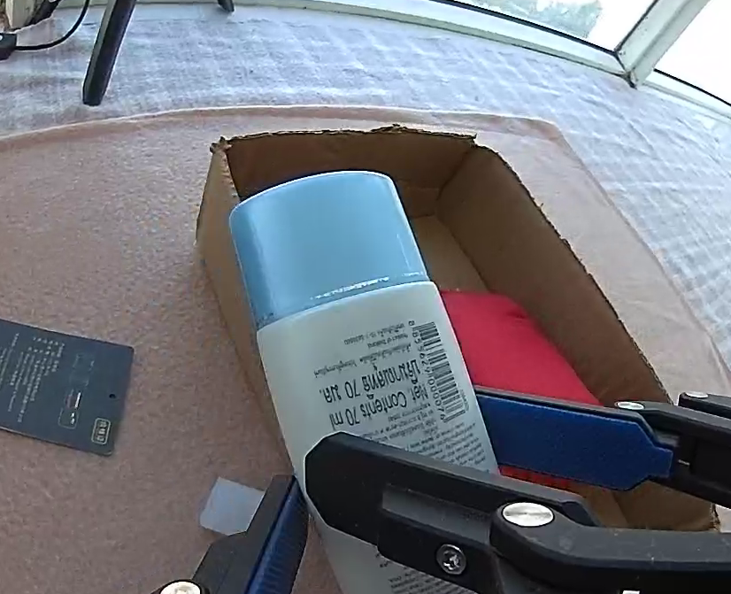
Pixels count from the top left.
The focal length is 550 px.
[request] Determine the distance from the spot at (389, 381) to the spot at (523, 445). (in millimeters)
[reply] 41 mm
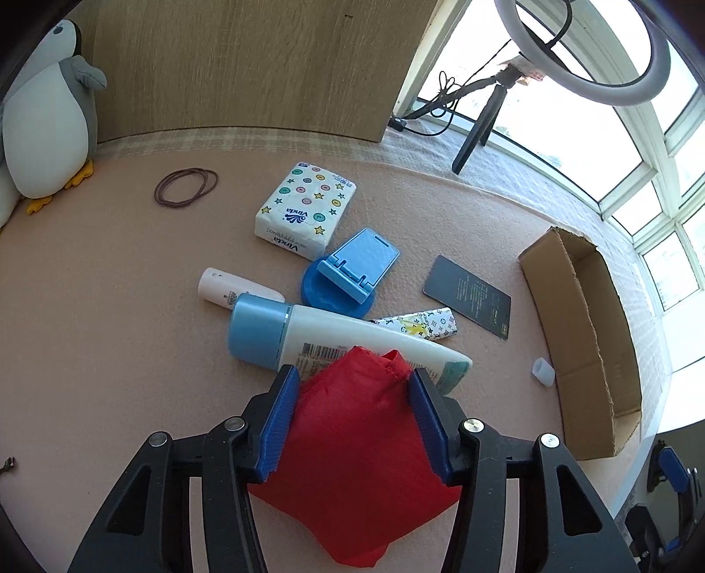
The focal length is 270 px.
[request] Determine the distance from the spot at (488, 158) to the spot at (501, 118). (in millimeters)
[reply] 144 mm
